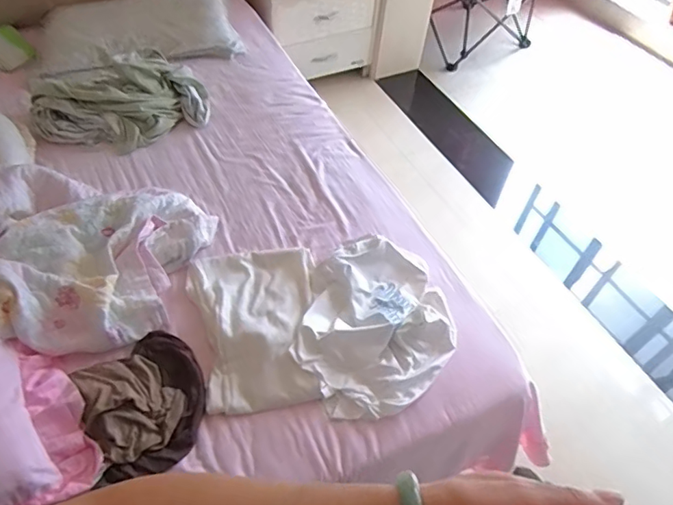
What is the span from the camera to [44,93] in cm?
144.7

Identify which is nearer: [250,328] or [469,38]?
[250,328]

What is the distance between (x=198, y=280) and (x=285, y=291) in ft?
0.660

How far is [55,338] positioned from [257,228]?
0.551 metres

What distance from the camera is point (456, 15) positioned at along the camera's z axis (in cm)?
263.0

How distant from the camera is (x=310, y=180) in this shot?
1.446 meters

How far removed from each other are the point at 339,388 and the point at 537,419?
1.351ft

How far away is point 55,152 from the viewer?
1.430 metres

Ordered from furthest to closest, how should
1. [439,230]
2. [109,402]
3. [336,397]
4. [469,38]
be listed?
[469,38] → [439,230] → [336,397] → [109,402]

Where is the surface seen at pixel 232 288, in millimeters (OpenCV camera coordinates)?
(-241, 82, 1163)

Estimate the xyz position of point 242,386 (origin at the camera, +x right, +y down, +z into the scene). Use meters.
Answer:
(-0.190, 0.269, 1.014)

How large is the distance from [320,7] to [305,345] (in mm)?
1635

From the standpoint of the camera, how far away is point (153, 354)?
104.0 cm

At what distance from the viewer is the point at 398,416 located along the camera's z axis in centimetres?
101.9

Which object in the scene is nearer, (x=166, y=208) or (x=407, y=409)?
(x=407, y=409)

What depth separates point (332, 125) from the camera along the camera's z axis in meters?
1.616

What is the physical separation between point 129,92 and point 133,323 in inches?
30.88

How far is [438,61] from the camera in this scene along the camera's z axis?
267.6 centimetres

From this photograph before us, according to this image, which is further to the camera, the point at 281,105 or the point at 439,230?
the point at 439,230

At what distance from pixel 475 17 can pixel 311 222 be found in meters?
1.865

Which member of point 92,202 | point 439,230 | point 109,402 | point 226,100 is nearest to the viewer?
point 109,402

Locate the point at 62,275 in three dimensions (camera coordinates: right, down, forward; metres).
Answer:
(-0.605, 0.052, 1.069)

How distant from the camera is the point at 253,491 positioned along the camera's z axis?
0.338 meters
